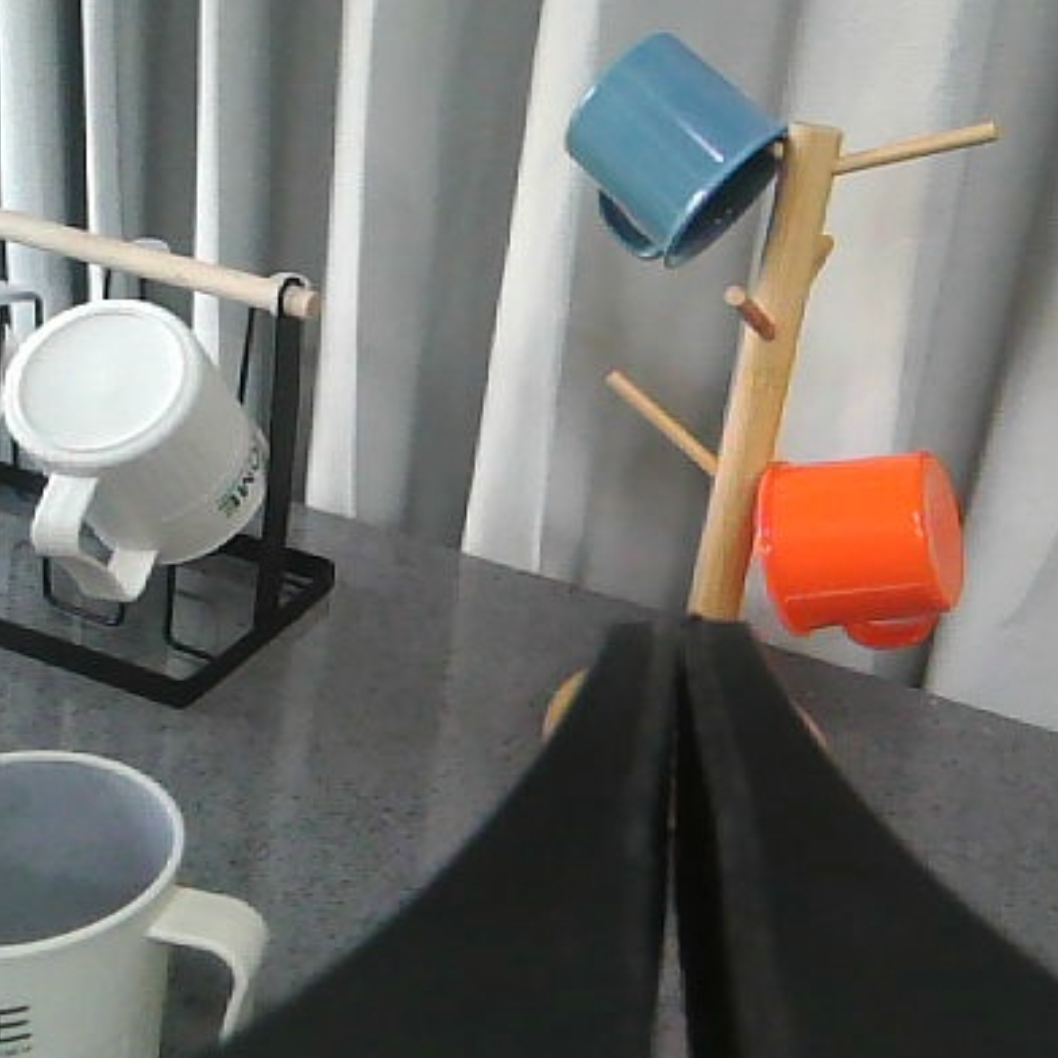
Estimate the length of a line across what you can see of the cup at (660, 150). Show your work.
Physical size ~ 8.1 cm
Endpoints: (590, 93), (741, 215)
Size in the image = sqrt((741 - 590)**2 + (215 - 93)**2) = 194 px
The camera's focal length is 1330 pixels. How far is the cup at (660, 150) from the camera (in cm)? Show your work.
Depth = focal length * physical size / size in the image = 1330 * 8.1 / 194 = 55.5 cm
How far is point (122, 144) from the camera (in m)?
0.76
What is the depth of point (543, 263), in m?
0.70
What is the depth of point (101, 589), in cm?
55.5
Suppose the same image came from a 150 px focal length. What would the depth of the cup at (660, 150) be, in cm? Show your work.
Depth = focal length * physical size / size in the image = 150 * 8.1 / 194 = 6.3 cm
